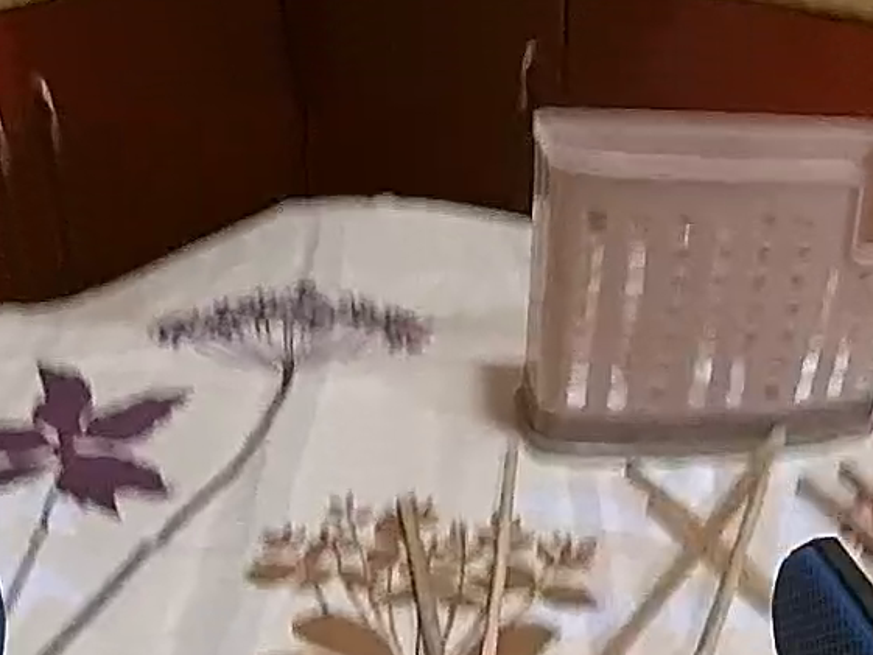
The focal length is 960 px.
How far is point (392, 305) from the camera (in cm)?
60.3
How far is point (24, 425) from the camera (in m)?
0.464
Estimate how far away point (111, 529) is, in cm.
39.4
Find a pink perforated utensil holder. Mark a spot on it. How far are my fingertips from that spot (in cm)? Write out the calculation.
Where the fingertips would meet: at (381, 541), depth ≈ 13.1 cm
Pink perforated utensil holder: at (718, 263), depth ≈ 39.4 cm
Forward = object depth - fingertip depth = 39.4 - 13.1 = 26.3 cm
Right of the fingertips ≈ 14.4 cm
Down from the fingertips ≈ -4.7 cm
Total distance = √(forward² + right² + down²) = √(26.3² + 14.4² + (-4.7)²) = 30.4 cm
